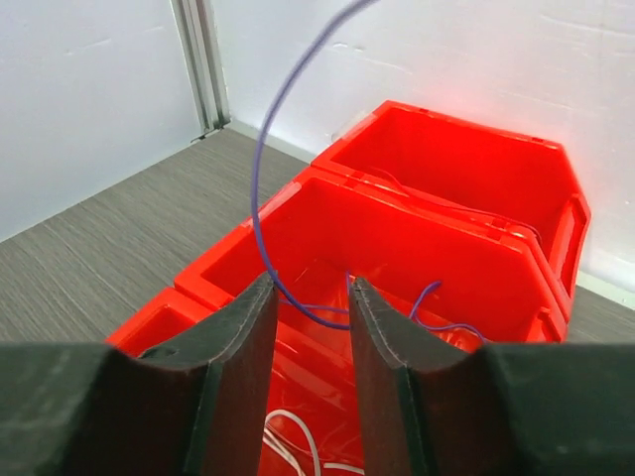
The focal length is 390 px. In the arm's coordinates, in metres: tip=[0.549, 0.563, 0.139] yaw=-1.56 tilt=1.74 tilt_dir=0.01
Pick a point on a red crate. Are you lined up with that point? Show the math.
Red crate: at (440, 161)
Going straight down, the gripper lands at: (315, 410)
Gap right in the picture ≈ 0.103 m
Gap up in the picture ≈ 0.191 m
Picture right, in the arm's axes = (cos(yaw), sin(yaw)) = (cos(-1.56), sin(-1.56)) = (0.011, -1.000)
Picture up, in the arm's axes = (-sin(yaw), cos(yaw)) = (1.000, 0.011)
Move = gap right * picture right + gap up * picture up = 0.103 * (0.011, -1.000) + 0.191 * (1.000, 0.011) = (0.192, -0.101) m
New position = tip + move = (0.549, 0.563) + (0.192, -0.101) = (0.741, 0.462) m
Length of the move = sqrt(0.192^2 + (-0.101)^2) = 0.217 m
Lined up (within 0.02 m)? 0.217 >= 0.02, so no
